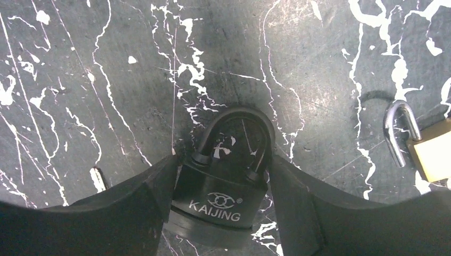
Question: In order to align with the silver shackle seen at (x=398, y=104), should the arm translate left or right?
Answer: I'd say right.

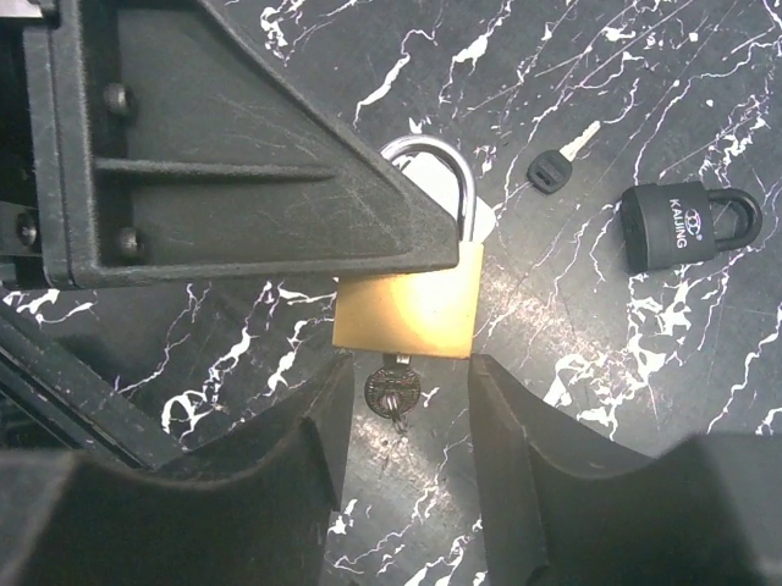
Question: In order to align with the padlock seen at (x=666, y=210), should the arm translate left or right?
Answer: I'd say right.

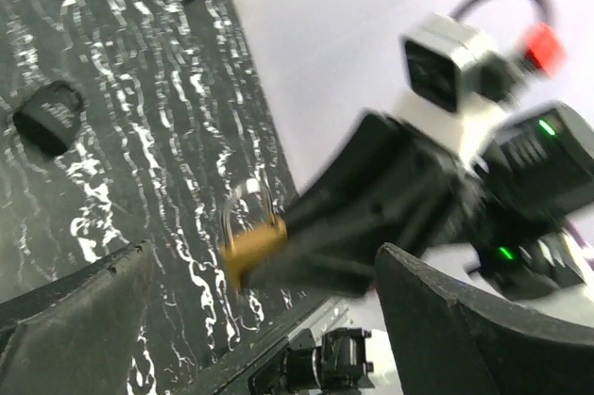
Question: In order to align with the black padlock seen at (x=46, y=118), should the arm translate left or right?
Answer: I'd say left.

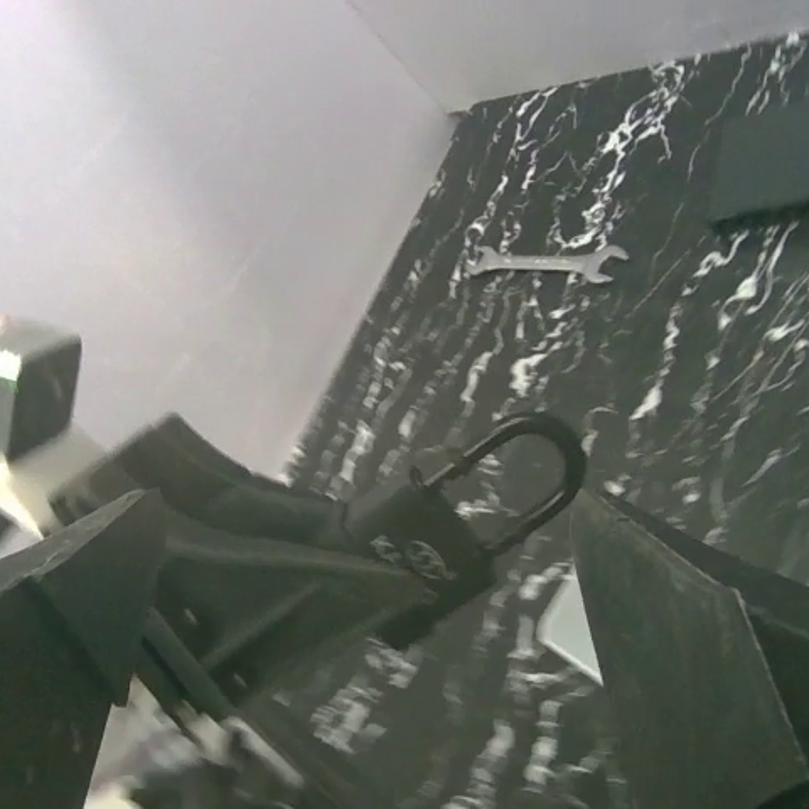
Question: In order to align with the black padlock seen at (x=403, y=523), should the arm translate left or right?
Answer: I'd say right.

